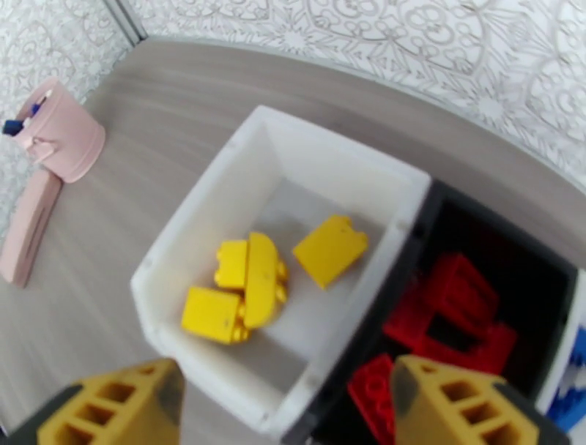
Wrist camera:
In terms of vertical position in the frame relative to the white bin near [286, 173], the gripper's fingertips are further down.
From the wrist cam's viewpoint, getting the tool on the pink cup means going up.
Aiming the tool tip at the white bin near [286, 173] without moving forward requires 0.5 centimetres left and 0.8 centimetres up.
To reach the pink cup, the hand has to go left.
